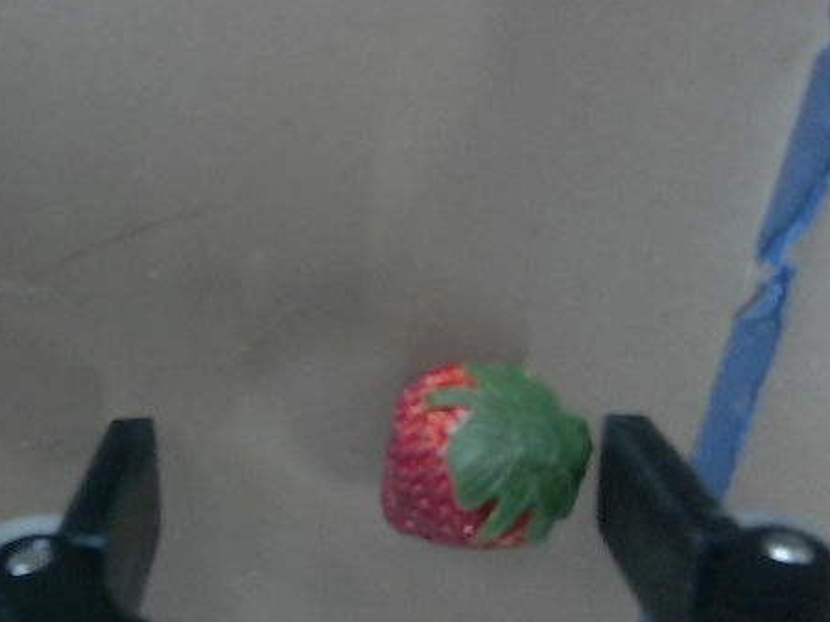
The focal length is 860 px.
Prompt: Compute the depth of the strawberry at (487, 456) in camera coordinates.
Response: Roughly 5.1 inches from the viewpoint.

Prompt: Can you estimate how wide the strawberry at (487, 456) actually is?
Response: Looks like 1.2 inches.

